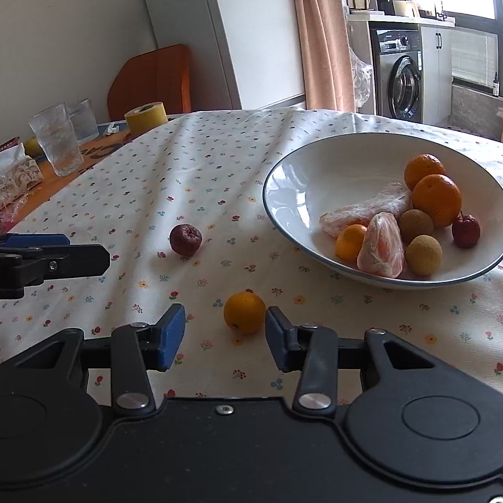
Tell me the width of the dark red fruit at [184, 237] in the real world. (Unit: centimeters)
2.6 cm
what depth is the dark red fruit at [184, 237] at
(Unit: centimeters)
24.7 cm
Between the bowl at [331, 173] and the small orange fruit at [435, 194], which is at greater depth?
The bowl
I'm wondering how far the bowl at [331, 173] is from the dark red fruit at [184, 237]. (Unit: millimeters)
152 mm
